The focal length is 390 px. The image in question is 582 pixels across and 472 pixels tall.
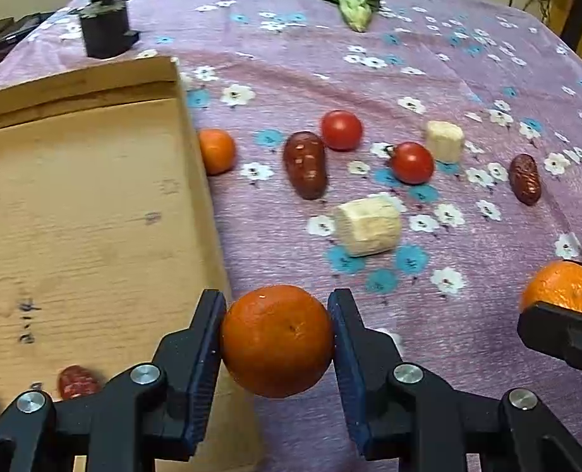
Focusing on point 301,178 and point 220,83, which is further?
point 220,83

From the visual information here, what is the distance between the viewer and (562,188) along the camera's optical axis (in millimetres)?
293

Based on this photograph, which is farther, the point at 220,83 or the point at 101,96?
the point at 220,83

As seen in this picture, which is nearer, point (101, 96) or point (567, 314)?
point (567, 314)

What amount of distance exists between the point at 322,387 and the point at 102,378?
0.108m

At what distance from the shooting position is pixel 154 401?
0.253 ft

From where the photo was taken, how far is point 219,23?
42.1cm

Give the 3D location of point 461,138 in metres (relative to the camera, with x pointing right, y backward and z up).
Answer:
(0.136, -0.282, 0.075)

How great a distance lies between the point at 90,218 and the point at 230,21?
33.0cm

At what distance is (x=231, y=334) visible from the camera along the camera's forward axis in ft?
0.348

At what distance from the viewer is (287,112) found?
31.3cm

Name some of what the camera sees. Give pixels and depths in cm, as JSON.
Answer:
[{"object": "cardboard tray", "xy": [193, 138], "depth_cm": 22.8}, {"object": "red date", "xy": [78, 381], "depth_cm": 14.8}, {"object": "dark jar", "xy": [101, 23], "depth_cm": 32.8}, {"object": "green vegetable", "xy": [351, 2], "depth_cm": 45.5}]

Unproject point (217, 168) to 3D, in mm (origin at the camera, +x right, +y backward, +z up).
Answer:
(-49, -254, 45)

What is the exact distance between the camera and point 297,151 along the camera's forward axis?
0.819 feet

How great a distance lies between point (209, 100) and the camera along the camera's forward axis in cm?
31.5

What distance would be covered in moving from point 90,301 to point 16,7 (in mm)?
1654

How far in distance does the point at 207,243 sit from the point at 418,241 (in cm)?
13.0

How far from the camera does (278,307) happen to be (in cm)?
10.7
